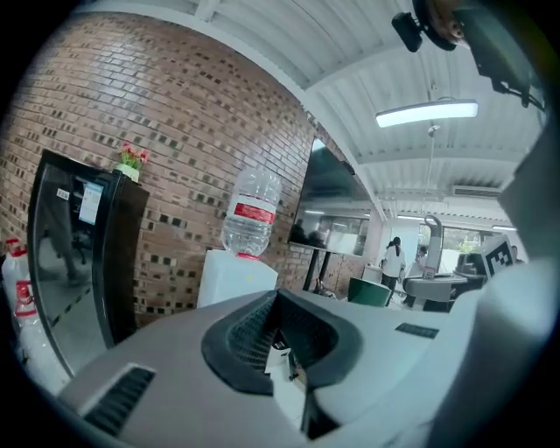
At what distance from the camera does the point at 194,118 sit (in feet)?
2.104

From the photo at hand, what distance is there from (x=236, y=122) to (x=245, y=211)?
0.746 m

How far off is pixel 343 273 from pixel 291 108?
2680mm

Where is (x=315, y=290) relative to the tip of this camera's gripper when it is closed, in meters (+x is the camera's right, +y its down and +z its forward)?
(0.282, 0.528, 0.907)

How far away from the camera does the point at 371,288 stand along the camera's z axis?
1.700 m

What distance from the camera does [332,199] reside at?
0.954m

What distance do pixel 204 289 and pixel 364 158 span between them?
3.193m

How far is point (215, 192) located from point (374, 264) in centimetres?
569.6

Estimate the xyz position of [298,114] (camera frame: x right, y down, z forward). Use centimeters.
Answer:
(19.6, -116.7, 120.8)

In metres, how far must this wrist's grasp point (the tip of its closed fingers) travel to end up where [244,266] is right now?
0.503

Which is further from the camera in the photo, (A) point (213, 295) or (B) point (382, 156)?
(B) point (382, 156)

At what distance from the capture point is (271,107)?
991mm

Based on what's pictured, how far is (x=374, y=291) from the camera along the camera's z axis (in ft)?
5.467

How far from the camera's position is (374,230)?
3.685 m

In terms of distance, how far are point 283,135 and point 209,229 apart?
103.1cm

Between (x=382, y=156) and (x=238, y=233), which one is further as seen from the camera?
(x=382, y=156)

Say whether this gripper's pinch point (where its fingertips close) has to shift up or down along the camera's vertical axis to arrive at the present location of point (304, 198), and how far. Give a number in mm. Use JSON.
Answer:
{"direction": "up", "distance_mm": 189}

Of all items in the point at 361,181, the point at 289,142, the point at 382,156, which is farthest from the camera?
the point at 361,181

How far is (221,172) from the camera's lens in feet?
2.691

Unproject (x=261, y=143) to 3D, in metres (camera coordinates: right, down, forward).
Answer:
(-0.159, -0.625, 0.978)

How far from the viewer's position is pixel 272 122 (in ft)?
3.334

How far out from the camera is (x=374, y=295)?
5.464ft

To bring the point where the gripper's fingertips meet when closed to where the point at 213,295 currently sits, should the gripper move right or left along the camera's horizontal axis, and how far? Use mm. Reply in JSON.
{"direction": "left", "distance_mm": 277}

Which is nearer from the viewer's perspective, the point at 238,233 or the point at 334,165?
the point at 238,233

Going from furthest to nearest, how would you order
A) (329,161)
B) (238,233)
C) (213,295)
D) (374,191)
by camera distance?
(374,191) → (329,161) → (238,233) → (213,295)

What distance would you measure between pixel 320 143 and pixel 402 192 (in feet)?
12.531

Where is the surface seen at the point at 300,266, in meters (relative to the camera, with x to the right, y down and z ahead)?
(0.221, 0.511, 1.429)
